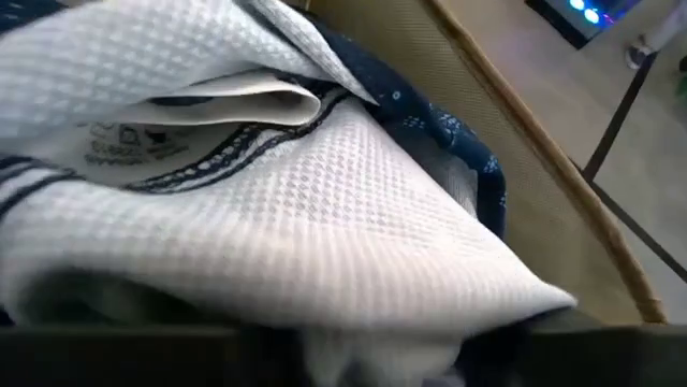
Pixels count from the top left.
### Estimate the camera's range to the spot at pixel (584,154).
190.7 centimeters.

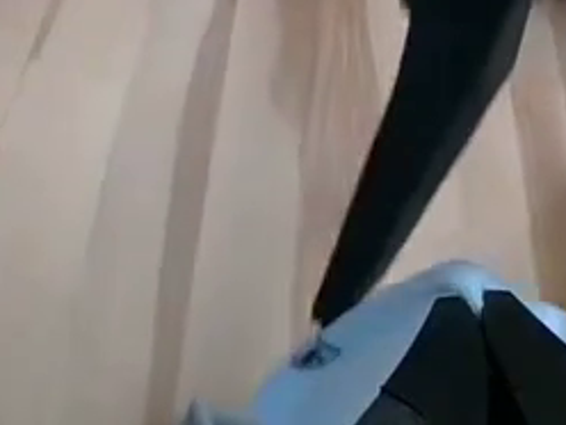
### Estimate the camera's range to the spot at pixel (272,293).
32.4 centimeters.

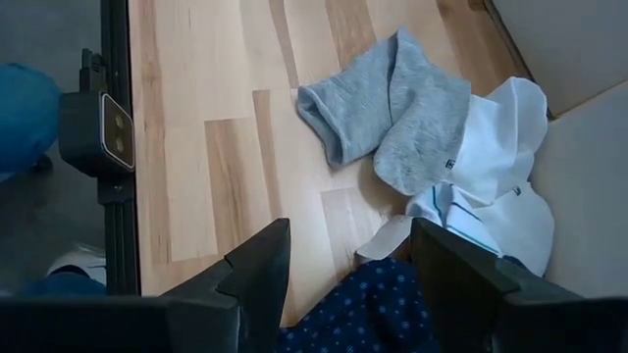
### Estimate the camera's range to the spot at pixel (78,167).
20.1 centimeters.

